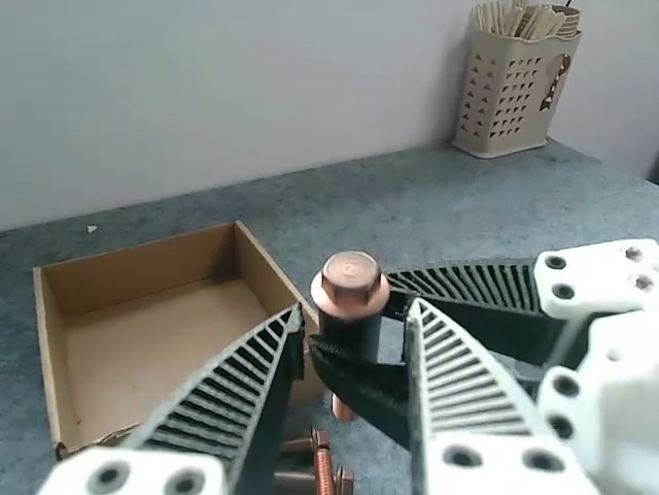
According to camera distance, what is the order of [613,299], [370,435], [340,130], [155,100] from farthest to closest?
[340,130] → [155,100] → [370,435] → [613,299]

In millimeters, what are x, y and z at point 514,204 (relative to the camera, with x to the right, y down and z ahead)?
(216, -50, 542)

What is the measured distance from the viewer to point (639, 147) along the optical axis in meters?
1.02

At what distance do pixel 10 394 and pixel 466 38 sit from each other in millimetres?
622

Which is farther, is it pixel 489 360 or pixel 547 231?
pixel 547 231

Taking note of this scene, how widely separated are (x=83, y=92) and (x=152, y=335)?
0.23m

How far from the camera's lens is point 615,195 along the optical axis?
1.899ft

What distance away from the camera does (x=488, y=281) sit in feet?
0.47

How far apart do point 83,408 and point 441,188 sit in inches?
17.09

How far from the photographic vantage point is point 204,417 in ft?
0.29

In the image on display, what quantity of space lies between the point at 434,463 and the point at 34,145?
45.5cm

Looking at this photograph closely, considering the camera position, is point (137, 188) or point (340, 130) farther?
point (340, 130)

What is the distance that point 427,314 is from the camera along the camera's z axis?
116mm

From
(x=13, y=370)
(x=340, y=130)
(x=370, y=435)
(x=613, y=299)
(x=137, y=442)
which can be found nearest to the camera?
(x=137, y=442)

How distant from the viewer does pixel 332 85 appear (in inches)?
21.33

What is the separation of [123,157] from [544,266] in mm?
428

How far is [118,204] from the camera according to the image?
48.1 cm

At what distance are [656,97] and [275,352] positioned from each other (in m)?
1.14

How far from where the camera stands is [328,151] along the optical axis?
59.1 centimetres

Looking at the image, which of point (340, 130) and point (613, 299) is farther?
point (340, 130)

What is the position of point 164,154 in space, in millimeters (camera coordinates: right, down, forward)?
(-169, -96, 479)

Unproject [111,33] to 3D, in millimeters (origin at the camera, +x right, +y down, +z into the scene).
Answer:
(-185, -183, 398)

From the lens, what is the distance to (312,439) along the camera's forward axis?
0.27 meters
